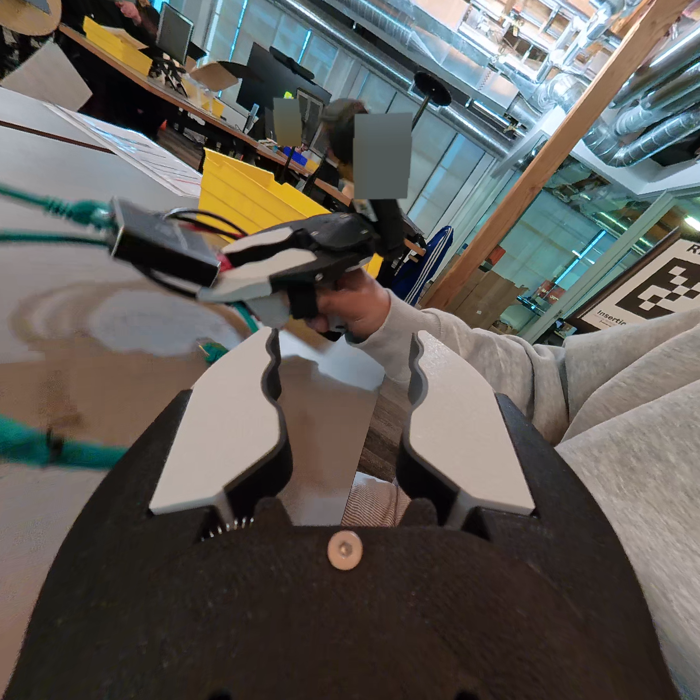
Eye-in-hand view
Question: Along the viewing direction, how far away is pixel (263, 112)? Measure in m. Reply in plain English.
Answer: Looking through the camera, pixel (263, 112) is about 4.03 m away.

Question: Need depth of pixel (673, 560) from the camera. Measure in m. Reply in plain English.
Answer: Relative to the camera, pixel (673, 560) sits at a depth of 0.17 m.

Question: What's the range from the camera to pixel (40, 73)? Measure in m. Reply in plain English.
Answer: Relative to the camera, pixel (40, 73) sits at a depth of 1.76 m.

Question: Between pixel (477, 10) and pixel (46, 689), what's closest to the camera? Reply in plain English.
Answer: Pixel (477, 10) and pixel (46, 689) differ in depth, and the closer of them is pixel (46, 689).

Question: distance from camera to pixel (619, 49)? Measure in m. Reply in plain English.
Answer: Relative to the camera, pixel (619, 49) sits at a depth of 2.06 m.

